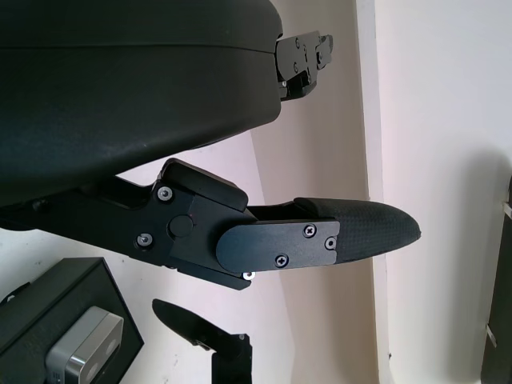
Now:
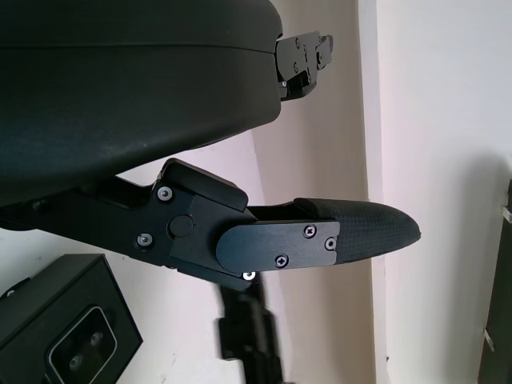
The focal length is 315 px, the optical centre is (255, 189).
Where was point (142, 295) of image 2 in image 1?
[143, 297]
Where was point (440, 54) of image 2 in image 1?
[439, 52]
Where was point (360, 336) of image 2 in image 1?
[362, 334]
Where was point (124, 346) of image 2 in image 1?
[125, 348]
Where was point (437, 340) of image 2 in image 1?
[439, 338]
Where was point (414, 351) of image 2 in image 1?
[417, 349]
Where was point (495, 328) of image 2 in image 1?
[497, 323]
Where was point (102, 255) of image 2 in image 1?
[102, 259]
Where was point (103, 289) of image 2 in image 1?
[103, 292]
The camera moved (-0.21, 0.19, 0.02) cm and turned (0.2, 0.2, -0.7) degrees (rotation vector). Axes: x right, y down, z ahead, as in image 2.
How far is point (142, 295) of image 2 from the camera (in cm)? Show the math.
Match in image 1: (143, 297)
Lens distortion: small
Corrected for the turn = (143, 297) rotated by (-0.2, -0.2, 0.7) degrees = (140, 297)
Disparity in x = 140 − 142 = -2 px, too small to triangulate
Depth by eye ≈ 29.9 cm
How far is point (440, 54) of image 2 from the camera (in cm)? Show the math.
Match in image 1: (439, 52)
Lens distortion: small
Corrected for the turn = (439, 52) rotated by (-0.2, -0.2, 0.7) degrees = (439, 56)
Disparity in y = 56 − 54 = 2 px, too small to triangulate
Depth by eye ≈ 56.5 cm
